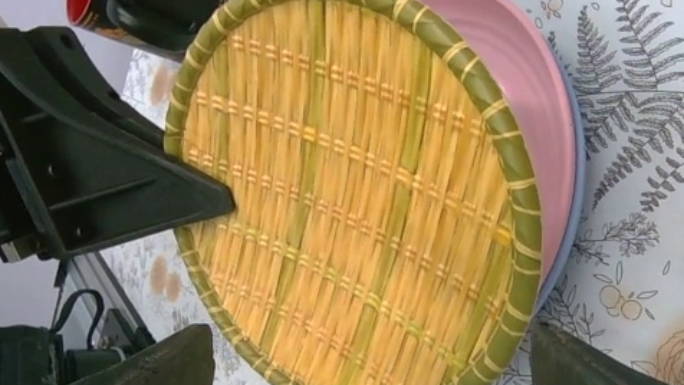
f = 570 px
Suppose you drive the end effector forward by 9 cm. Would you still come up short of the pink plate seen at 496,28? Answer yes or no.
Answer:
Yes
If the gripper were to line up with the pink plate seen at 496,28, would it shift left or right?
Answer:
right
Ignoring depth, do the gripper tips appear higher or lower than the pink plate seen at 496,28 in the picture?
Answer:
Lower
